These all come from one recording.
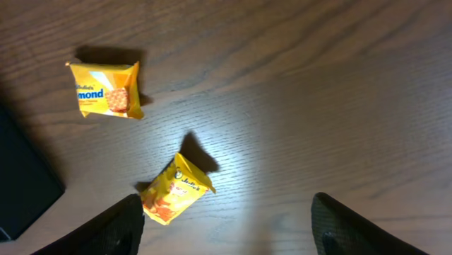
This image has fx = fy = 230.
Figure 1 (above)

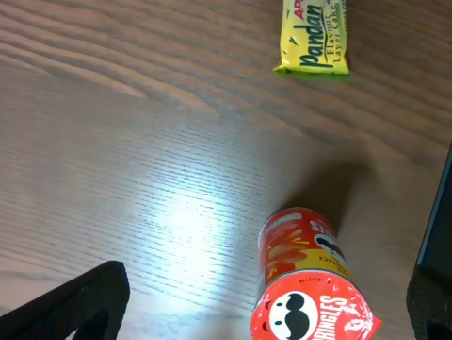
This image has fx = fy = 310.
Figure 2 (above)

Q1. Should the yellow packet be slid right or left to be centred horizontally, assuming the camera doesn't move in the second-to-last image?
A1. Right.

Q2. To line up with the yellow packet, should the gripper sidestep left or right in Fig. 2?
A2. Right.

